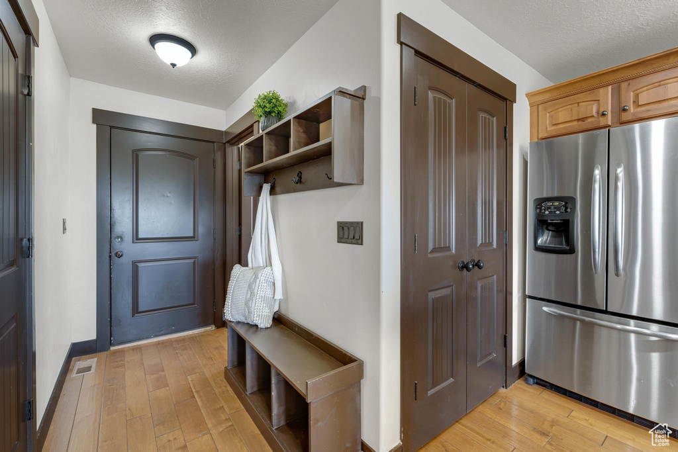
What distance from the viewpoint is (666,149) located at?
1736 millimetres

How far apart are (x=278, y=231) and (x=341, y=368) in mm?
1177

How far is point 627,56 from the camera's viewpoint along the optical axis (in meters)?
2.32

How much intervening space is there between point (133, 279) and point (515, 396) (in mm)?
3399

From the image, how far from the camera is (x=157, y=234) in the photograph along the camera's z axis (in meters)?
3.15

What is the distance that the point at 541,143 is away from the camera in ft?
7.29

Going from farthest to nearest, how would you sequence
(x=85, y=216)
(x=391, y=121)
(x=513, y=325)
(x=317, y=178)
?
(x=85, y=216) → (x=513, y=325) → (x=317, y=178) → (x=391, y=121)

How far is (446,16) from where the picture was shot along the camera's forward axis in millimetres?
1783

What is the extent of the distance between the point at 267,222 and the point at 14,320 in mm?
1390

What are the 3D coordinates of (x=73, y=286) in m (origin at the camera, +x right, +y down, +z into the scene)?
(-2.35, 0.53, 2.77)

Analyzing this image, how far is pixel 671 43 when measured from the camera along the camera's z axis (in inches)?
83.5

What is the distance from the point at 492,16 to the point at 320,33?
1027 millimetres

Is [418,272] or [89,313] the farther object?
[89,313]

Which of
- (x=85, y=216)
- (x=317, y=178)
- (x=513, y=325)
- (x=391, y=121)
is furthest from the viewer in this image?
(x=85, y=216)

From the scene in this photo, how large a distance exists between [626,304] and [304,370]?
6.32ft

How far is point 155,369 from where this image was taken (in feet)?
8.43

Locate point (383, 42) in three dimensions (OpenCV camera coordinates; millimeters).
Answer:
(209, -861, 1469)

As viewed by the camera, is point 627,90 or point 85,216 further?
point 85,216

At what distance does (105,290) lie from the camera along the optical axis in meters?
2.91

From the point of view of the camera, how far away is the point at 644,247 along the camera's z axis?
1.80 meters

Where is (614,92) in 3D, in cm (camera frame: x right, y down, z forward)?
(176, -85, 200)

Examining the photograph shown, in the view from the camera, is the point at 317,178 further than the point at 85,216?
No

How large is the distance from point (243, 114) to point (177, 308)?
209 cm
